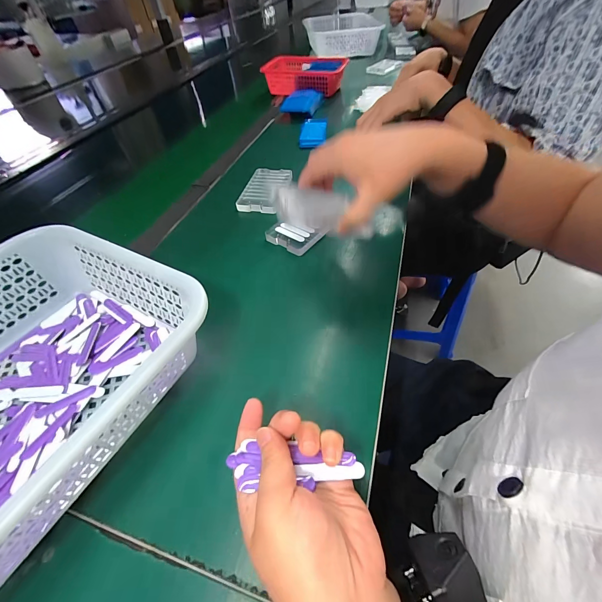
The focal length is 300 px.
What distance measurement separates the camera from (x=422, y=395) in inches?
18.09

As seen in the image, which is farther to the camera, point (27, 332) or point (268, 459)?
point (27, 332)

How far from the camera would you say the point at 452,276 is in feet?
2.437

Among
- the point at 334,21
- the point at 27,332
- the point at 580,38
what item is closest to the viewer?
the point at 27,332

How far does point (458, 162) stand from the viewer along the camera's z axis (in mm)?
283

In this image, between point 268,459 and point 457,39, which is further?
point 457,39

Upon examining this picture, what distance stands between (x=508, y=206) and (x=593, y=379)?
19.1 centimetres

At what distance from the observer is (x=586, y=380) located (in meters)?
0.179

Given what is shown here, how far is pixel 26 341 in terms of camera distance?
1.093 feet

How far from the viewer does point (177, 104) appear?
1.176 m

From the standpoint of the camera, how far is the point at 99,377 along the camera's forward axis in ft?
0.975

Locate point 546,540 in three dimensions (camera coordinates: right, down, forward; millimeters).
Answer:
(123, 121, 150)

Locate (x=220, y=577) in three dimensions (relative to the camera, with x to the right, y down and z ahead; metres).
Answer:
(-0.054, 0.186, 0.201)

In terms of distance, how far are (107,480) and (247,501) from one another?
13.5 cm

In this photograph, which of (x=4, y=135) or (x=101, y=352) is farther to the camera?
(x=4, y=135)

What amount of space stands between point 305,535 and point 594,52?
0.600 m

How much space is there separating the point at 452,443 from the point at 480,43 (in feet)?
2.486

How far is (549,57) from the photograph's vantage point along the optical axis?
40.5cm

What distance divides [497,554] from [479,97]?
66.9 centimetres

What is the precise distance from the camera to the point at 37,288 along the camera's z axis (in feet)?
1.139

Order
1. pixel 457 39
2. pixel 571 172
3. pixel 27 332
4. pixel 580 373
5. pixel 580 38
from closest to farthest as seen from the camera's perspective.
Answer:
pixel 580 373 < pixel 571 172 < pixel 27 332 < pixel 580 38 < pixel 457 39

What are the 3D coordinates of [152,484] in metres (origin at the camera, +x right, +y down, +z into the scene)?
(-0.120, 0.149, 0.242)

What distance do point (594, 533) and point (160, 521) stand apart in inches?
10.37
